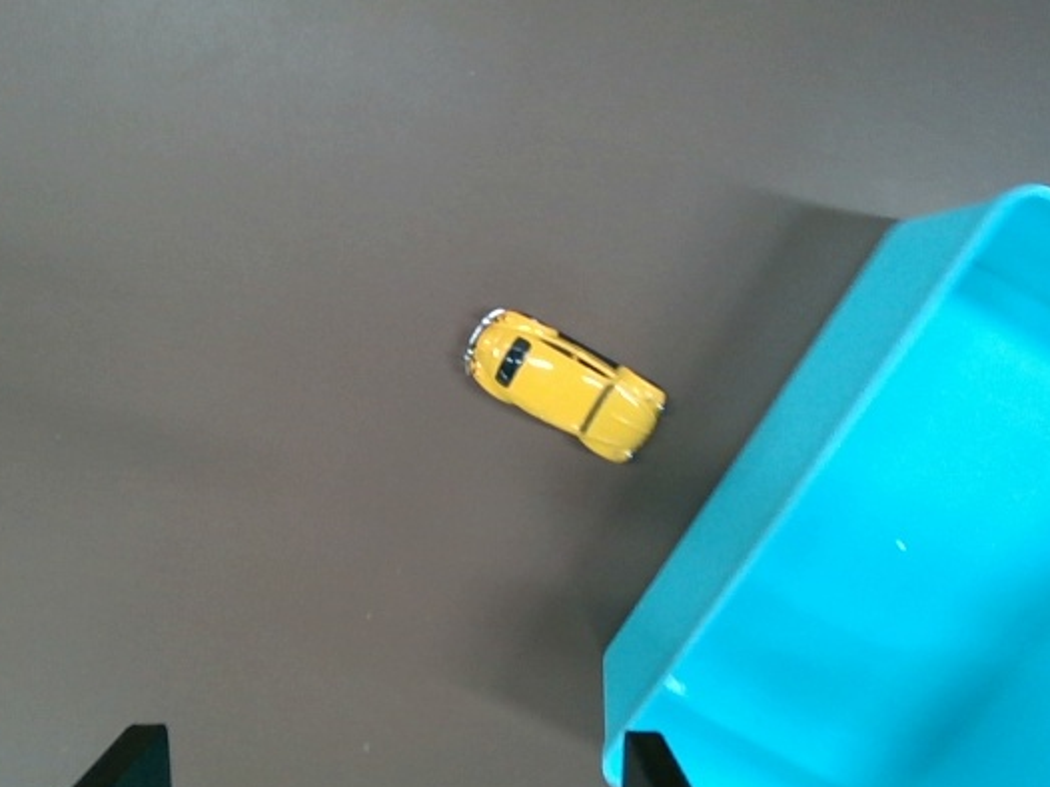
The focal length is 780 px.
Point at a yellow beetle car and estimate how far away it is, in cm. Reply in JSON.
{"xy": [525, 364], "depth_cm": 38.7}
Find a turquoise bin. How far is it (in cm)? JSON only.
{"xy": [855, 648], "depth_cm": 45.5}
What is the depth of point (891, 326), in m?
0.326
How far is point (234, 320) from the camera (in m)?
0.426
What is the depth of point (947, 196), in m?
0.384
